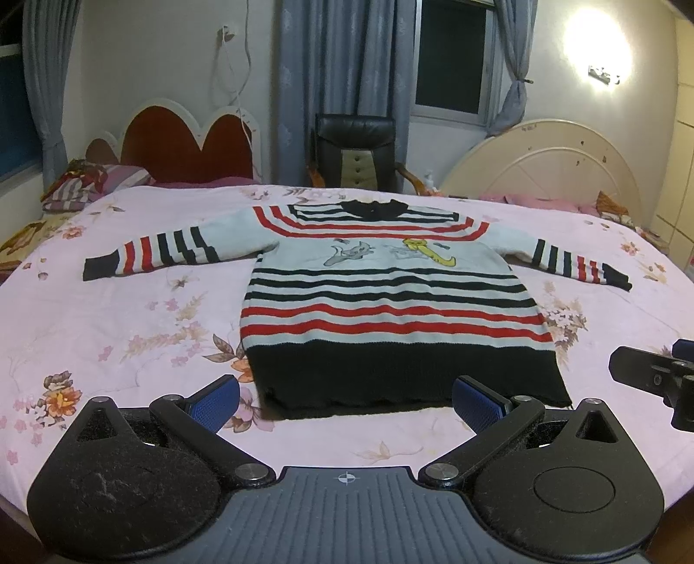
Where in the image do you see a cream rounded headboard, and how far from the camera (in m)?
[547, 165], 1.759 m

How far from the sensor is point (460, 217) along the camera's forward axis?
0.713m

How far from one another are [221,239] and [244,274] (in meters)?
0.133

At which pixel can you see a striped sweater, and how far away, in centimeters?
(391,303), 43.5 centimeters

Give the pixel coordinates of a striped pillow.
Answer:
[83,186]

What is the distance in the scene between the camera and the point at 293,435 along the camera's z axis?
0.272m

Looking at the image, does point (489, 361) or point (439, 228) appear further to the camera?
point (439, 228)

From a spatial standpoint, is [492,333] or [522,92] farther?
[522,92]

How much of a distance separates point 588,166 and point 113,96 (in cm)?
336.5

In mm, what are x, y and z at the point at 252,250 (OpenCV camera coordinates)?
(-161, -83, 530)

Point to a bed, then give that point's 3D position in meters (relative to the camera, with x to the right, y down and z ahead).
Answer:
[130,312], at (-0.306, 0.018, 0.385)

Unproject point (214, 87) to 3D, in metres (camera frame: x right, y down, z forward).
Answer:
(-0.809, -1.285, 1.536)

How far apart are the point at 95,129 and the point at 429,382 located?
2.563 metres

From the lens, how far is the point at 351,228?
0.627 meters

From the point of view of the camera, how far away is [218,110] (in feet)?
5.298

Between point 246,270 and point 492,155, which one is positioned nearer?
point 246,270

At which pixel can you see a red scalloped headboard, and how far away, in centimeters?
(187,143), 167.0 centimeters

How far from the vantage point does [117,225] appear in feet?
1.875

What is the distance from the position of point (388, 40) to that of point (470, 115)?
2.376 feet

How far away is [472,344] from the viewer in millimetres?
378

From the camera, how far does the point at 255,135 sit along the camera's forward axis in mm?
1705

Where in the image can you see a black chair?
(356,152)

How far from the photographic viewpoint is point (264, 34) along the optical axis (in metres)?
1.372
